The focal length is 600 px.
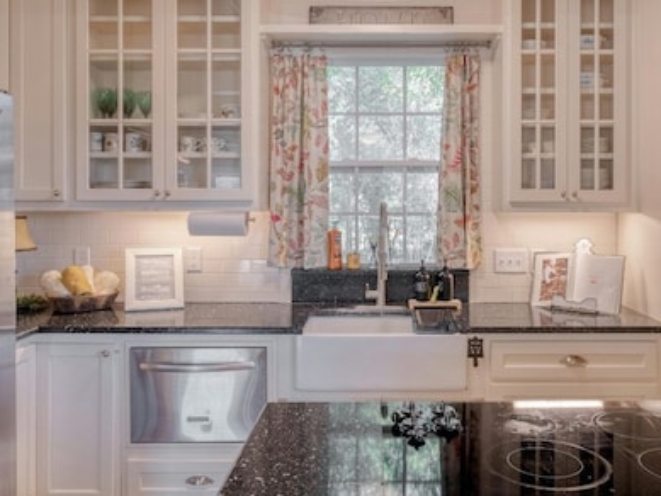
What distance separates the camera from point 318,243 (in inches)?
118

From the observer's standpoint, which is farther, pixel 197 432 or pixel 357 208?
pixel 357 208

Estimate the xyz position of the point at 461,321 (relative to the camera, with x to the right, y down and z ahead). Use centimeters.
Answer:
(56, 31, 255)

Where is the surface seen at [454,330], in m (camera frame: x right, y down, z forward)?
(0.51, 0.34, 2.45)

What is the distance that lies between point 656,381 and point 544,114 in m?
1.25

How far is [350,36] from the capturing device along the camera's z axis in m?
2.79

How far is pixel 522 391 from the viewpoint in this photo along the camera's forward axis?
245 cm

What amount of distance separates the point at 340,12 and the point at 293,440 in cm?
236

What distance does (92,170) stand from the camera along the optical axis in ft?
9.26

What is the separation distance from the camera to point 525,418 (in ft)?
4.30

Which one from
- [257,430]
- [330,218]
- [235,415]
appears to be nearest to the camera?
[257,430]

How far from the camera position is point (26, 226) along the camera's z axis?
9.68ft

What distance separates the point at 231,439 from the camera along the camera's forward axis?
258 cm

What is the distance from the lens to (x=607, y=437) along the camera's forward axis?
3.89ft

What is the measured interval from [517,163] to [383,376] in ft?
3.73

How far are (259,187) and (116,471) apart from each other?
1.34 meters

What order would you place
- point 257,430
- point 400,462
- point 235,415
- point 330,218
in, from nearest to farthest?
point 400,462 < point 257,430 < point 235,415 < point 330,218

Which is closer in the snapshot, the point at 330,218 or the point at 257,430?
the point at 257,430

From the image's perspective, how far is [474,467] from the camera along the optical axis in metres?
1.06

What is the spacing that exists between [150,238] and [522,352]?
1885 millimetres

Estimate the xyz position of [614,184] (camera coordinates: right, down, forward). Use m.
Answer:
(1.31, -0.29, 2.67)

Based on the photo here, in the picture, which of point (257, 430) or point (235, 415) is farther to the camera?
point (235, 415)

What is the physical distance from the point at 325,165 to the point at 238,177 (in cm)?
44
